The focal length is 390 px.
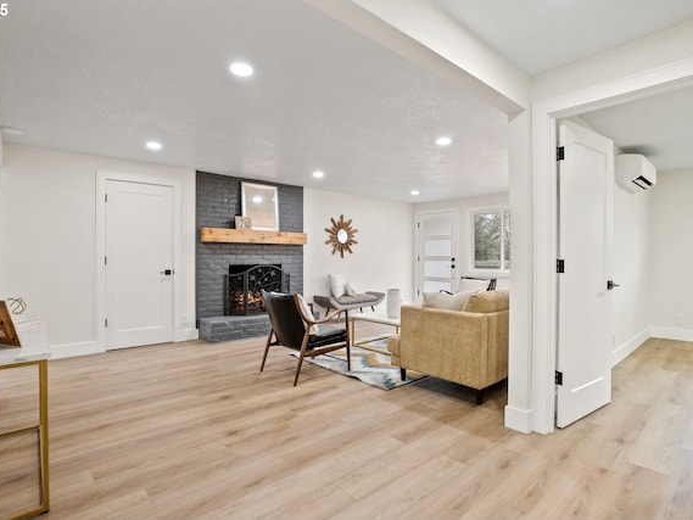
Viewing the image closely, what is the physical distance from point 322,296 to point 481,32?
5.03 m

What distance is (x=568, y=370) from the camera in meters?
2.50

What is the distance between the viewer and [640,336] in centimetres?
480

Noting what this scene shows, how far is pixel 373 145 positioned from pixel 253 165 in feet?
5.56

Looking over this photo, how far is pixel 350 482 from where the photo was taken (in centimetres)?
189

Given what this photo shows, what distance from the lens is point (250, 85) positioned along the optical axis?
2678mm

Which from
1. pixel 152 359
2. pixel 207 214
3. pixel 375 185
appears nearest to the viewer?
pixel 152 359

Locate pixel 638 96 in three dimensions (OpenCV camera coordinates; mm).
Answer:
(1599, -894, 2144)

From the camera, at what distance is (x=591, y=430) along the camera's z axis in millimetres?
2464

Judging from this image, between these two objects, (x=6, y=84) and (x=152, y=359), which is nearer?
(x=6, y=84)

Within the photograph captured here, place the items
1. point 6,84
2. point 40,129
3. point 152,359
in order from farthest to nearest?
point 152,359, point 40,129, point 6,84

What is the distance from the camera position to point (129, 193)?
15.5ft

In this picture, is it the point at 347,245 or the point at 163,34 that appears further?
the point at 347,245

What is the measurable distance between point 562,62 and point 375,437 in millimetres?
2521

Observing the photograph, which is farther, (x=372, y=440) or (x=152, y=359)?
(x=152, y=359)

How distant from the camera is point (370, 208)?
7654 mm

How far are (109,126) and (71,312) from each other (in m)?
2.21

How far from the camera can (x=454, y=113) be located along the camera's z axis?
10.4 ft

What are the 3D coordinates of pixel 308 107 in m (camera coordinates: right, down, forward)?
(-0.30, -1.21, 3.07)

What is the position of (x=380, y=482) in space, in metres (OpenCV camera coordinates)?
(0.16, 1.08, 1.89)

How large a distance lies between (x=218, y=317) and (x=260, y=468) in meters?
3.63

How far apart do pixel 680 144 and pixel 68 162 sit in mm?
6371

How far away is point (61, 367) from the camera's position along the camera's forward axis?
389cm
